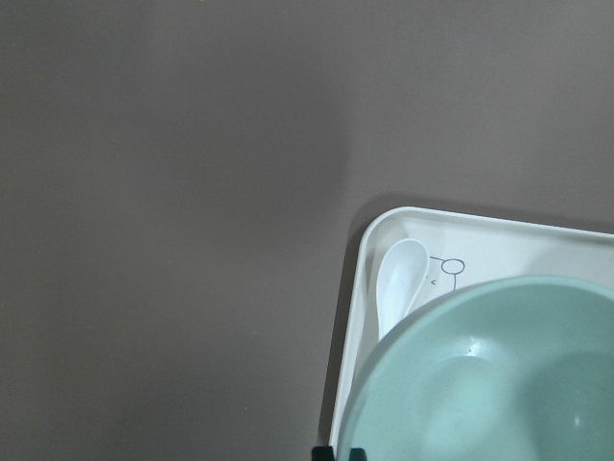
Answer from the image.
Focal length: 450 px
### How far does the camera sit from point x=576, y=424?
19.4 centimeters

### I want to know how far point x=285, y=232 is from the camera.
32.0 centimeters

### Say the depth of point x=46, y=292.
29.7 centimeters

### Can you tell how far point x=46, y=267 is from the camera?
29.4 centimeters

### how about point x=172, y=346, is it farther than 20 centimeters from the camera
Yes

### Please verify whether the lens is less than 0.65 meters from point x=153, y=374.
Yes

